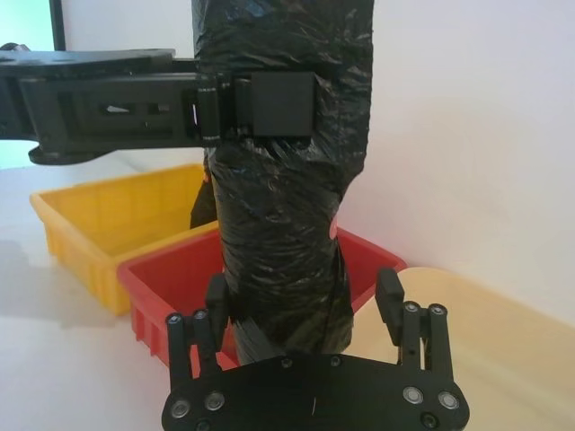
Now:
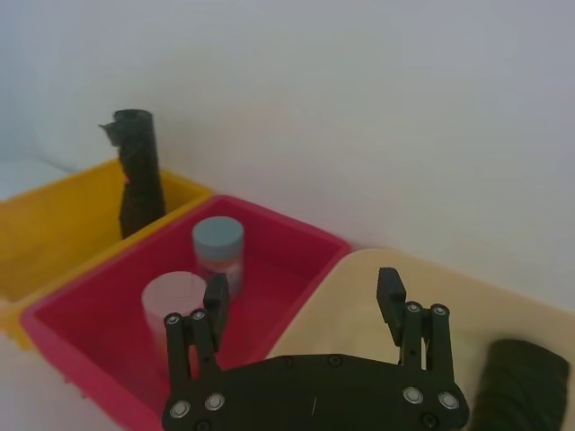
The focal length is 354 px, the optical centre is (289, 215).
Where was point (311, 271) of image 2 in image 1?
[362, 284]
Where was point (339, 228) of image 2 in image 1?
[395, 245]
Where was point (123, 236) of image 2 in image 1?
[191, 227]
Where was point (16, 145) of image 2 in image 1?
hidden
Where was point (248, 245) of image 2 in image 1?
hidden
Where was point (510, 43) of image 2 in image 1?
out of view
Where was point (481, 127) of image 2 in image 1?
[546, 159]
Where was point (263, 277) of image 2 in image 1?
hidden
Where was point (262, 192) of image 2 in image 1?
hidden
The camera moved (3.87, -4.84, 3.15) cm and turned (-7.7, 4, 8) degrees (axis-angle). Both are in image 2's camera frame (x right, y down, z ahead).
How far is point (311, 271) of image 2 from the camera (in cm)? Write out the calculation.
Same point in image 1: (362, 284)
Lens distortion: small
Without the rotation = (362, 284) rotated by (7.7, -4, -8) degrees = (341, 226)
Disparity in y = 226 - 271 = -45 px
Pixels from centre = 226 - 215 = 11 px
Depth = (focal length * move down - pixels from centre * move ahead) / disparity = (354 * (-4.84) - 11 * 3.15) / (-45) = (-1713.36 - 34.65) / (-45) = -1748.01 / (-45) = 38.8 cm
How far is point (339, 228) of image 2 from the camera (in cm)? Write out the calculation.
Same point in image 1: (395, 245)
Lens distortion: small
Without the rotation = (395, 245) rotated by (7.7, -4, -8) degrees = (368, 184)
Disparity in y = 184 - 228 = -44 px
Pixels from centre = 184 - 215 = -31 px
Depth = (focal length * move down - pixels from centre * move ahead) / disparity = (354 * (-4.84) - (-31) * 3.15) / (-44) = (-1713.36 - (-97.65)) / (-44) = -1615.71 / (-44) = 36.7 cm
